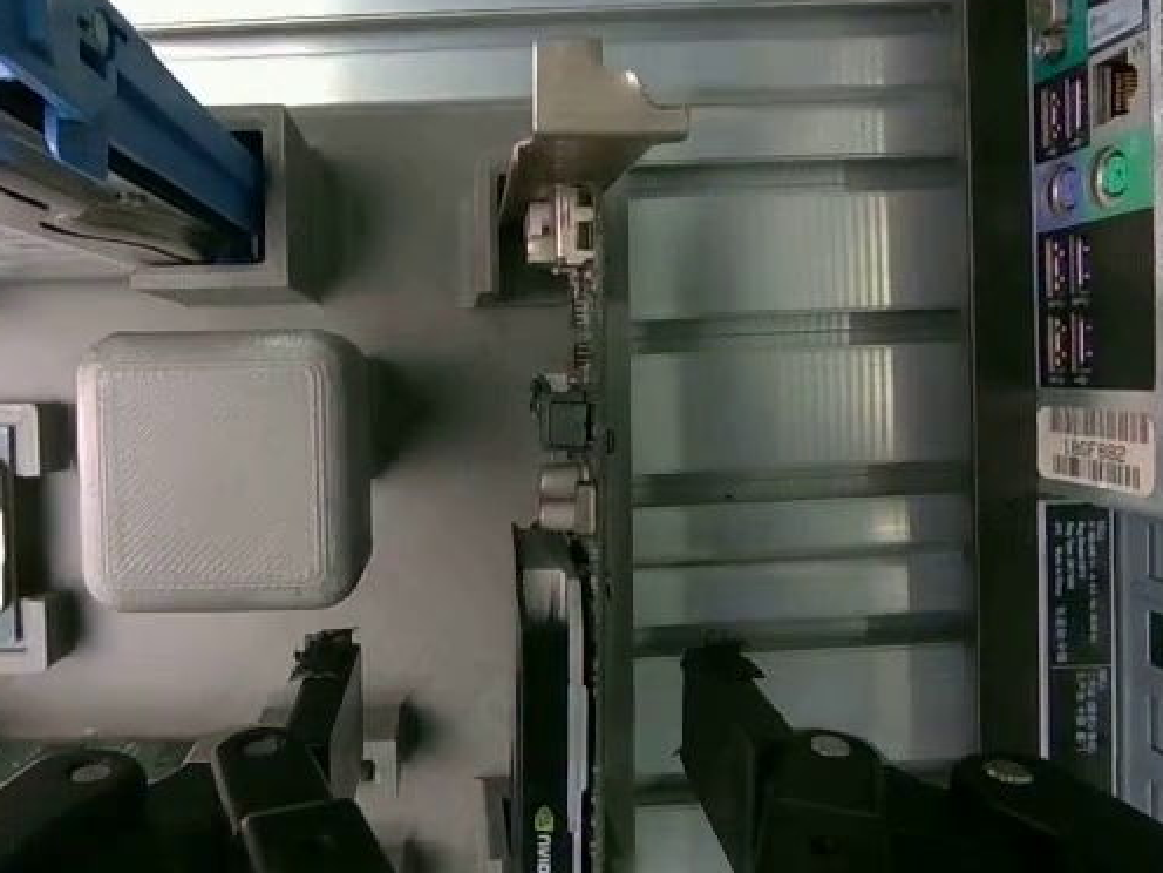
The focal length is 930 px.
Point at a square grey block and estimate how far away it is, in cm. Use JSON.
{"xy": [221, 468], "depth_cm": 9.2}
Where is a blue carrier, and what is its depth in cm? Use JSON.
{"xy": [50, 43], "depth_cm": 9.2}
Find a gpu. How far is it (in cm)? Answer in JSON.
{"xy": [552, 716], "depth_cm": 16.0}
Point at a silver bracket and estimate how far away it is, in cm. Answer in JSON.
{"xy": [596, 109], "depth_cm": 11.3}
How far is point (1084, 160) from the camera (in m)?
0.20
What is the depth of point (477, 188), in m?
0.19
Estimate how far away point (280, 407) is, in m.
0.09
